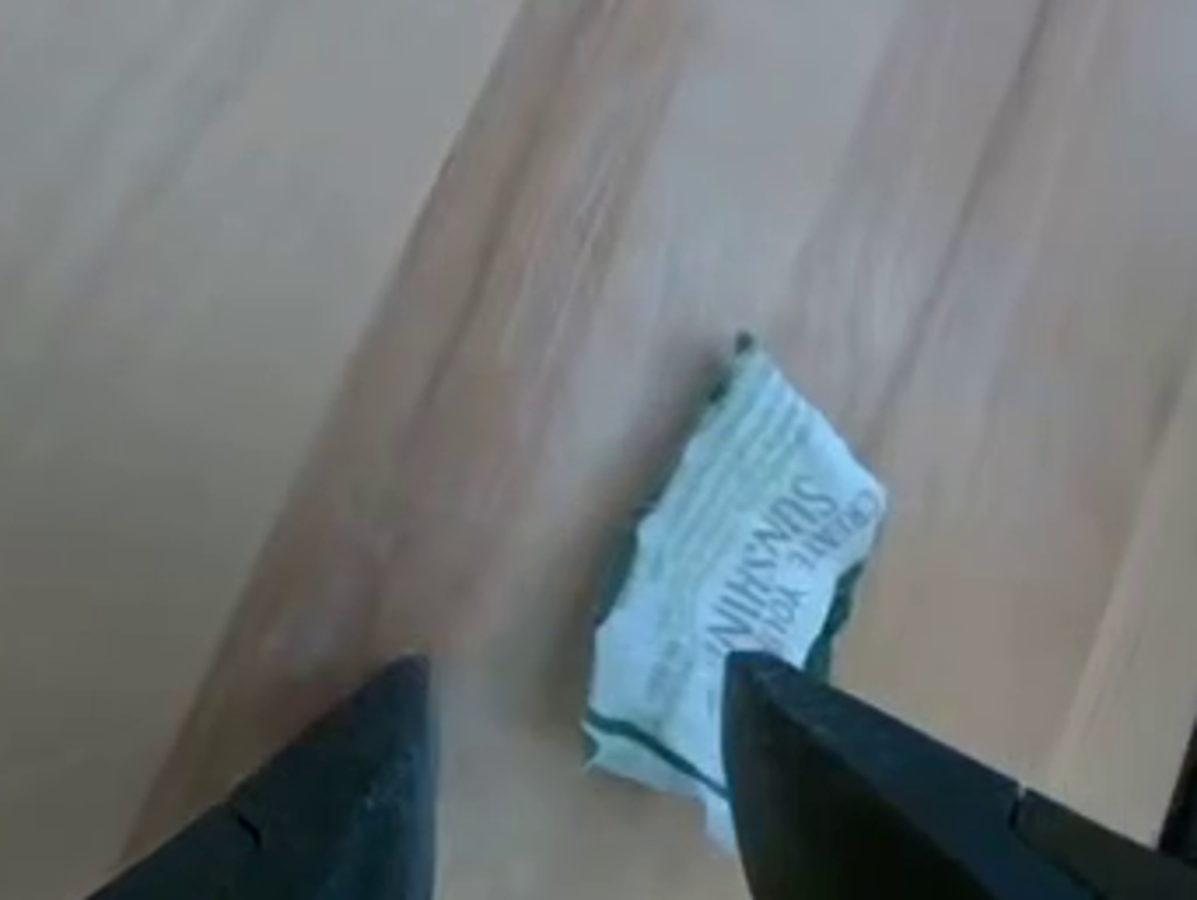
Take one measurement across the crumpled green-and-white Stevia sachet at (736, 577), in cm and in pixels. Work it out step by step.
Actual span ≈ 4.3 cm
Edge pixels: (639, 784), (816, 411)
Span in the image = √((816 - 639)² + (784 - 411)²) = 413 px
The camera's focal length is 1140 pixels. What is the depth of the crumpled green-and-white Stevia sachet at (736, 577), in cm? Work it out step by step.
Distance from the camera = focal length × actual span / span in the image = 1140 × 4.3 / 413 = 11.9 cm
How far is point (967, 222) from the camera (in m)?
0.14
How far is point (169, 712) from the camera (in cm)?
9.2
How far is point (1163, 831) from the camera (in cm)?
19.5
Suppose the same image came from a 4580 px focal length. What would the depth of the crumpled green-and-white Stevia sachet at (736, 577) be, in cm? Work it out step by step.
Distance from the camera = focal length × actual span / span in the image = 4580 × 4.3 / 413 = 47.7 cm
